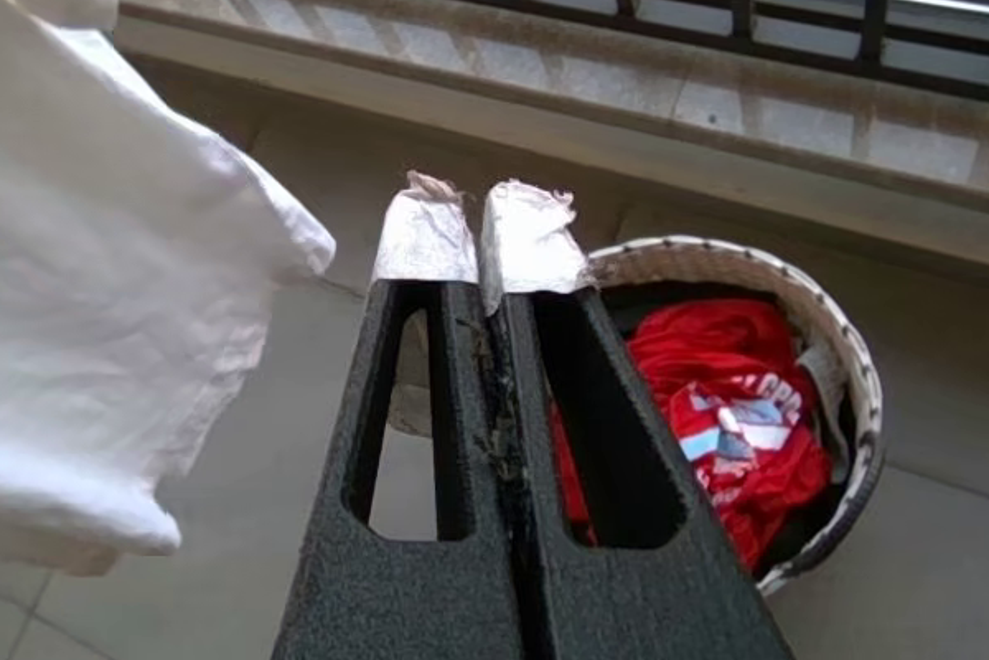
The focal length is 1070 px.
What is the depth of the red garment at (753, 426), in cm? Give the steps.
True size ≈ 21.8 cm
Endpoints: (689, 302), (795, 507)
Size in pixels = √((795 − 689)² + (507 − 302)²) = 231 px
Distance from the camera = focal length × true size ÷ size in pixels = 1070 × 21.8 ÷ 231 = 101.0 cm
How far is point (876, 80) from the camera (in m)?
1.06
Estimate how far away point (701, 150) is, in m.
1.22
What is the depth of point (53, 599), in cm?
146.5
